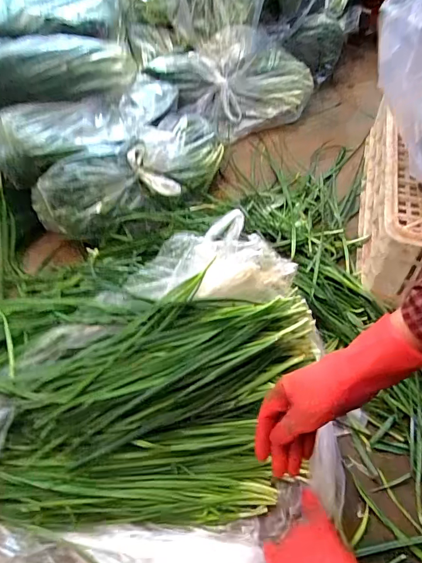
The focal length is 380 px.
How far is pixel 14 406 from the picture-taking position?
0.537 metres

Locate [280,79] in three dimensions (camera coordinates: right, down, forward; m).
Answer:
(0.183, -0.533, 1.017)

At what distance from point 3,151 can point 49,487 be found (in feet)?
1.926

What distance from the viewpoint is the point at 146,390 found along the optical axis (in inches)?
20.58

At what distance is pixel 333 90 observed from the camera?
1.166 metres

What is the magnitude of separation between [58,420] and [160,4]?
1034 mm

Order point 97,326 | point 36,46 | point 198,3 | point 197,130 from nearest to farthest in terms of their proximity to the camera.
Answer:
point 97,326 → point 36,46 → point 197,130 → point 198,3

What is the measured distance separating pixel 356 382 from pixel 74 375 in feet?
1.287

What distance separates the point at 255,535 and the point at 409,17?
64.5 centimetres

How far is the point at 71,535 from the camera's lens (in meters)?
0.499

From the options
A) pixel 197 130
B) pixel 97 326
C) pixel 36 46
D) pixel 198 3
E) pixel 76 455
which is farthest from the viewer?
pixel 198 3

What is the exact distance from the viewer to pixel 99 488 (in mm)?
510

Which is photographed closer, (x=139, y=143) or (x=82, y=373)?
(x=82, y=373)

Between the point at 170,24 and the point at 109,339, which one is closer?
the point at 109,339

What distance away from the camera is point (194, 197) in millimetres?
842

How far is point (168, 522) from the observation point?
499 millimetres

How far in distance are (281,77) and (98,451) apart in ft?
3.230

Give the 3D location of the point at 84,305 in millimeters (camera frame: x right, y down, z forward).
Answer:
(-208, 40, 628)

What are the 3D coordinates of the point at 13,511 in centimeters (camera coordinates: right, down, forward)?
(-26.7, 31.2, 51.3)

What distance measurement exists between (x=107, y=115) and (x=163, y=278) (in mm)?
400

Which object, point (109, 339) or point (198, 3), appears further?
point (198, 3)

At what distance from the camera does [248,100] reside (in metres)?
1.004

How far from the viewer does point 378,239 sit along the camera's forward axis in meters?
0.641
